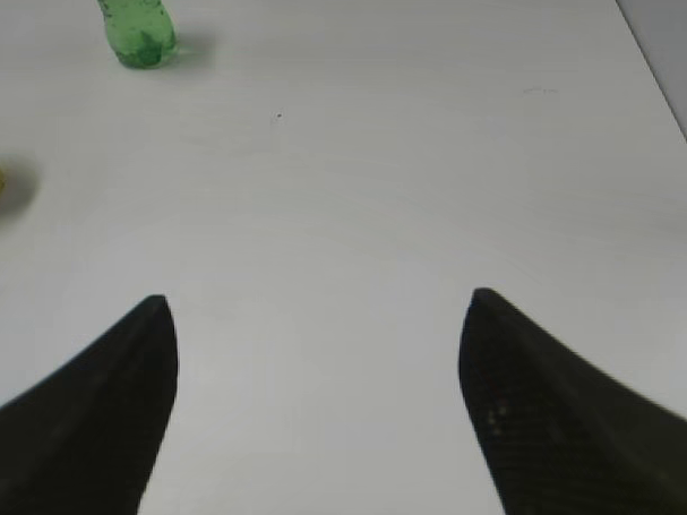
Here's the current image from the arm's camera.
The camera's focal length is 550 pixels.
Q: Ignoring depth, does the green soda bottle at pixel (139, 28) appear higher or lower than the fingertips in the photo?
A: In the photo, the green soda bottle at pixel (139, 28) appears higher than the fingertips.
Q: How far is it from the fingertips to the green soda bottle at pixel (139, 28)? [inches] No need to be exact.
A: Distance is 17 in.
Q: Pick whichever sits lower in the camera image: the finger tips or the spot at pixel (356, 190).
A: The finger tips are lower in the camera image.
